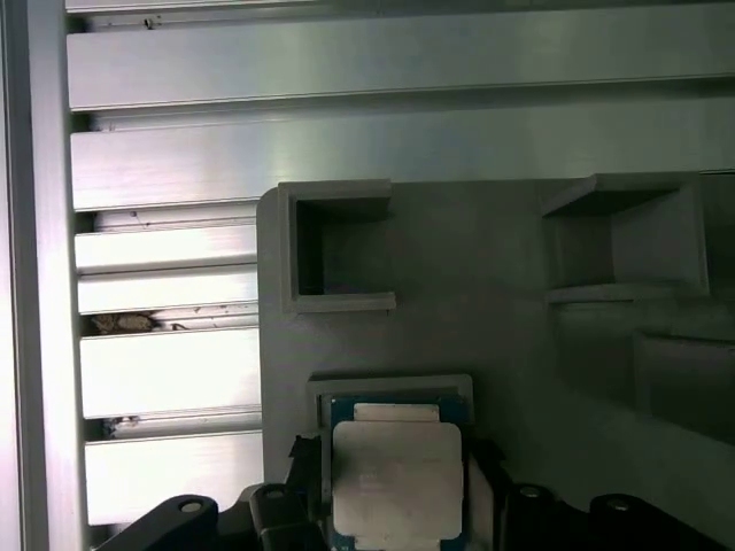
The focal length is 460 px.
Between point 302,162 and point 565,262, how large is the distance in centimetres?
10.8

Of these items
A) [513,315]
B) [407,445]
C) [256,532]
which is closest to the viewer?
[256,532]

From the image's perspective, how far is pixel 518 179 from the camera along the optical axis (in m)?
0.174

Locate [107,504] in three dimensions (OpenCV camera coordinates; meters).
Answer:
(-0.099, 0.085, 0.170)

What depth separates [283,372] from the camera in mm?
168

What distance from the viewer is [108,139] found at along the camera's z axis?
0.175 m

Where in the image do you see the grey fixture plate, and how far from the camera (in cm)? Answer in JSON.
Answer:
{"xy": [482, 311], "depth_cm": 17.0}

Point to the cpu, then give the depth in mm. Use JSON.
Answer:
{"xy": [396, 481], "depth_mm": 144}

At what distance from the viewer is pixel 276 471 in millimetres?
166

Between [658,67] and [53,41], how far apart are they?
243 mm

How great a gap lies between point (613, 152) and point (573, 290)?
2.69 inches

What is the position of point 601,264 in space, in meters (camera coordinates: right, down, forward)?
(0.089, -0.006, 0.172)

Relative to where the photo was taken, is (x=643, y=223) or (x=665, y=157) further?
(x=665, y=157)

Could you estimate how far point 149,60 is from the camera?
177 mm

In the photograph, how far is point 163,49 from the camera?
0.583 feet

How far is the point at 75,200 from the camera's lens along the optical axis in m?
0.174

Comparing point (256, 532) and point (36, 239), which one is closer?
point (256, 532)

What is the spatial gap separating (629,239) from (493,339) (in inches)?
2.36

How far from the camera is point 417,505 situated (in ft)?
0.470
